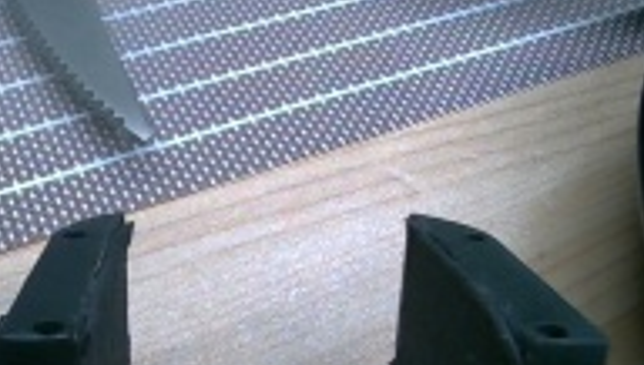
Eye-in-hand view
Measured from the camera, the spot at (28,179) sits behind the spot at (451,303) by 4.1 cm.
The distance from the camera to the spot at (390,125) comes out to 15.1 cm.
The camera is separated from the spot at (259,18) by 16.4 cm.
